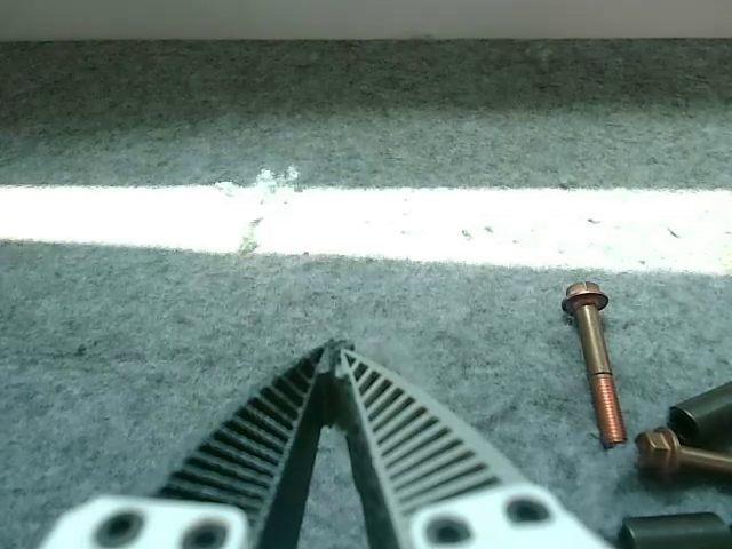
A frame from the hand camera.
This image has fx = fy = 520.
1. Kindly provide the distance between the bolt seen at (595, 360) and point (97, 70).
~40 cm.
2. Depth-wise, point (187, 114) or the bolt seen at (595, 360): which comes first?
The bolt seen at (595, 360).
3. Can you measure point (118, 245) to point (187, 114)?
~12 cm.
